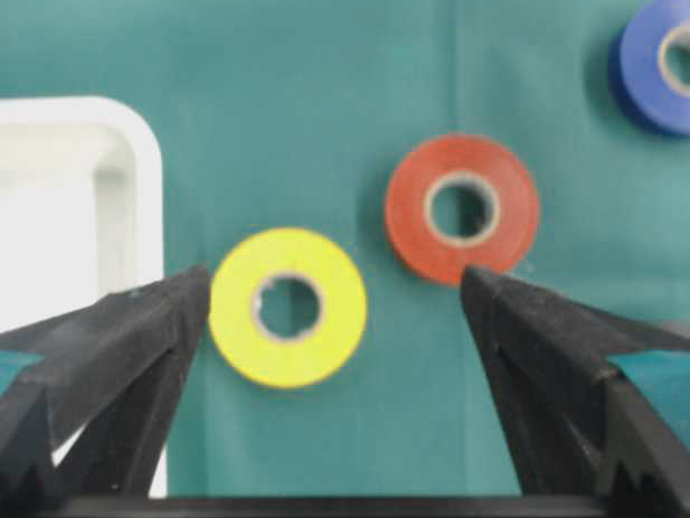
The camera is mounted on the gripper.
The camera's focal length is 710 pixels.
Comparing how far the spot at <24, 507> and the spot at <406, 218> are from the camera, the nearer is the spot at <24, 507>.
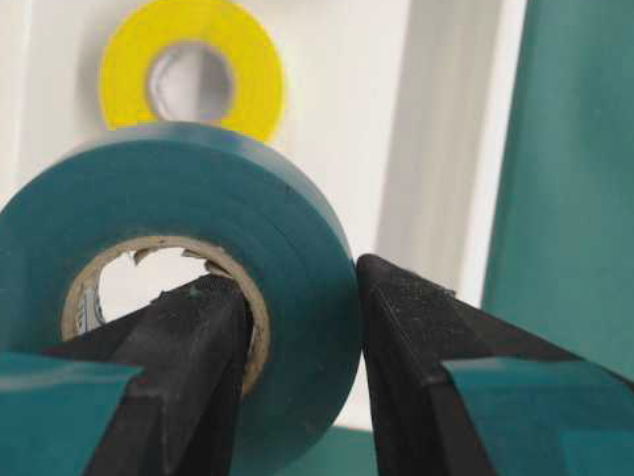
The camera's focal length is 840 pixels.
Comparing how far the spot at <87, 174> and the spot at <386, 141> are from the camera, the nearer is the spot at <87, 174>.
